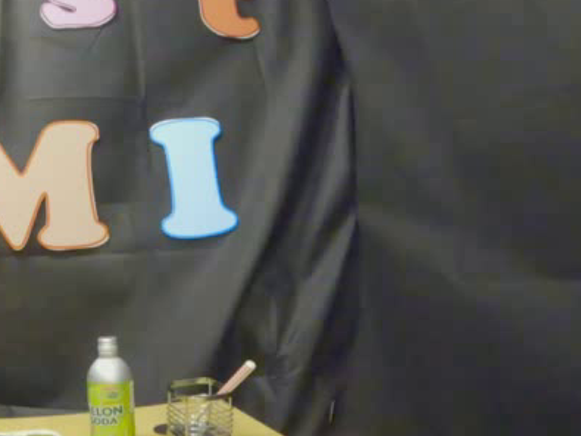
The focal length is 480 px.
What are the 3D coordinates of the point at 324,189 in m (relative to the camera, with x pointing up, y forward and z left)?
(0.076, 1.144, -0.083)

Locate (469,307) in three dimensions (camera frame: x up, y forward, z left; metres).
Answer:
(-0.180, 0.897, -0.368)

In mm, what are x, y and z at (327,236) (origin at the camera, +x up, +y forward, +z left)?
(-47, 1130, -88)

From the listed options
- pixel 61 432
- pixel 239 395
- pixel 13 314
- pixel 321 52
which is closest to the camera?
pixel 61 432

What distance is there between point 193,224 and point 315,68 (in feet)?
1.805

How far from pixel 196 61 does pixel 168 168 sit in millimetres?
344

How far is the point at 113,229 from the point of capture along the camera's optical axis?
3.251 ft

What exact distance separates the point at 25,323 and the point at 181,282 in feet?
1.160

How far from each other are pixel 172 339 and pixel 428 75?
2.827ft

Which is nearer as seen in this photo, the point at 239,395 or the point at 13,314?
the point at 13,314

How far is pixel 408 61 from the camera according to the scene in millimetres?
1055

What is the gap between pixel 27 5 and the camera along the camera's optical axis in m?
1.019

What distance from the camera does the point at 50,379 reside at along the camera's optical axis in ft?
2.857

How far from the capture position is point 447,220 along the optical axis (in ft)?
3.165

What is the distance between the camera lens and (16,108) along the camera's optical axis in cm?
95.2

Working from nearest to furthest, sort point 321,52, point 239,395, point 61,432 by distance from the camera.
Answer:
1. point 61,432
2. point 239,395
3. point 321,52

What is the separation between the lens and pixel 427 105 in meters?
1.016

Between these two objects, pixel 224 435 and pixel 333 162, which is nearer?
pixel 224 435

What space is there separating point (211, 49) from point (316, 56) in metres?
0.272

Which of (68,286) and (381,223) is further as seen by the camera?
(381,223)

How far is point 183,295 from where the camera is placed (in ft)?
3.308

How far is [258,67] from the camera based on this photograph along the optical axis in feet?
3.911

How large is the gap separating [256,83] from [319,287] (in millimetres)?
579
